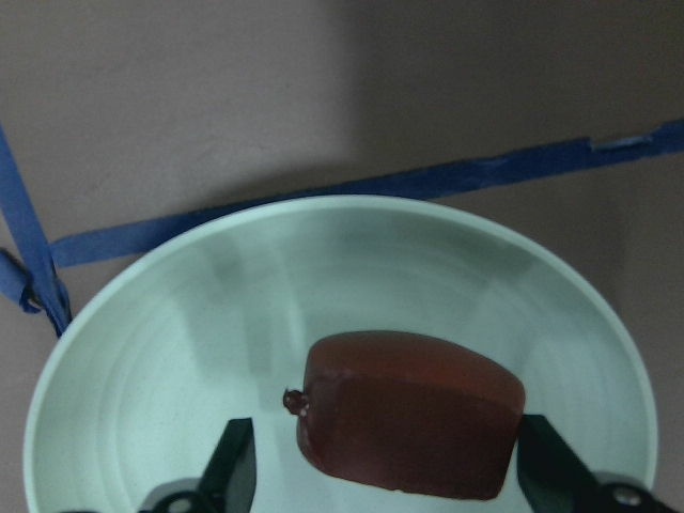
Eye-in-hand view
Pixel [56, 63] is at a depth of 5.5 inches.
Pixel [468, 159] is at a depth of 6.0 inches.
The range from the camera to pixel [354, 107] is 5.8 inches.
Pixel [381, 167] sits 6.0 inches from the camera.
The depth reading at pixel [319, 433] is 5.1 inches.
